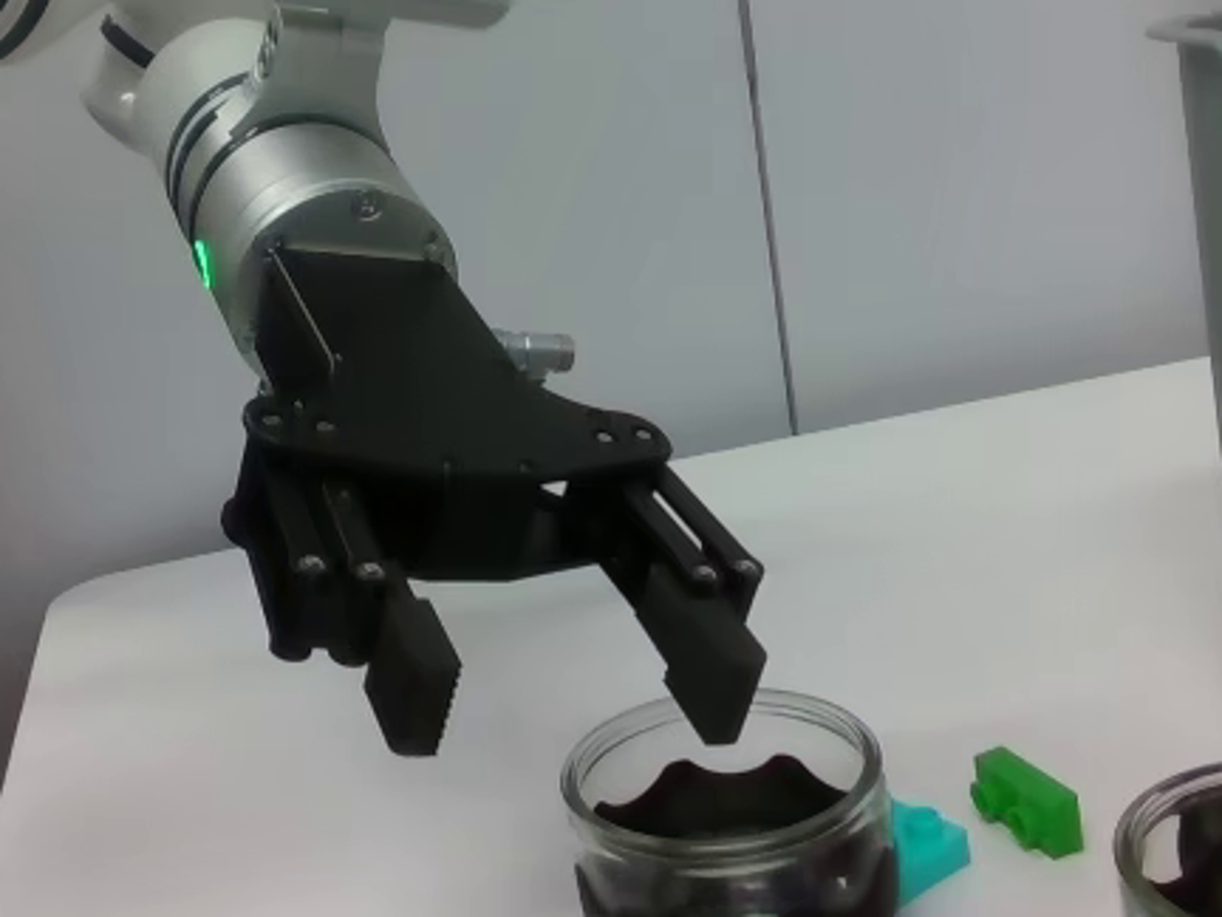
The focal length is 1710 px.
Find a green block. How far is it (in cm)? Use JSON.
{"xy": [1025, 799], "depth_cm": 44.6}
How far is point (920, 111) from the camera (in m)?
0.835
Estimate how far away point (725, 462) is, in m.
0.797
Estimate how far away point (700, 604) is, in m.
0.361
